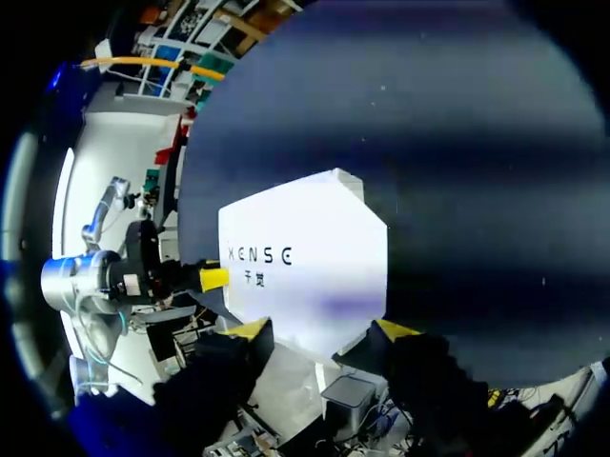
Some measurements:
between the spot at 256,238 and the spot at 185,107 which is further from camera
Answer in a sentence.
Answer: That's the spot at 185,107.
I'd like the distance from the camera to the spot at 223,323. In centimetres, please. Answer in a sentence.
Answer: That's 144.7 cm.
Quick one: depth of the spot at 410,320? In centimetres, please. Tell me briefly.
Answer: About 14.5 cm from the camera.
Along the viewing direction, how far away is the spot at 454,128? In centimetres, please. Answer in a sentence.
Answer: The spot at 454,128 sits about 11.3 cm away.
How far is the spot at 185,107 located from the spot at 454,128? In centimetres, please. Tell me briefly.
Answer: Around 375.1 cm, point to point.
